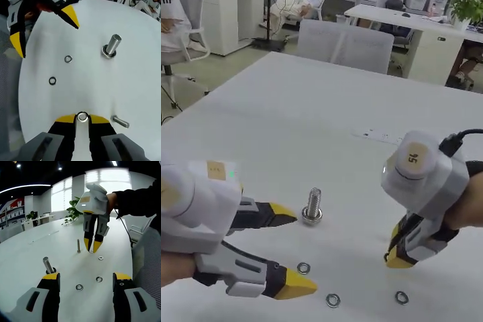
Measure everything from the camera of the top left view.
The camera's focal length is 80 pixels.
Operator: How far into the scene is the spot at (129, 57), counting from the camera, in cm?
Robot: Somewhere near 18.5 centimeters.
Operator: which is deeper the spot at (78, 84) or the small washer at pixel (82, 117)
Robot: It's the spot at (78, 84).
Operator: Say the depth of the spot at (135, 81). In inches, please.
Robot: It's about 6.7 inches away.
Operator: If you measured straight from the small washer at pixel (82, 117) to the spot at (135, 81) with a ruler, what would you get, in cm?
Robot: Approximately 15.4 centimeters.
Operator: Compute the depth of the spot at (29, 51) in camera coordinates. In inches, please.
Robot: 7.6 inches, roughly.
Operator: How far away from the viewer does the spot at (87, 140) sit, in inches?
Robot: Roughly 5.7 inches from the viewpoint.
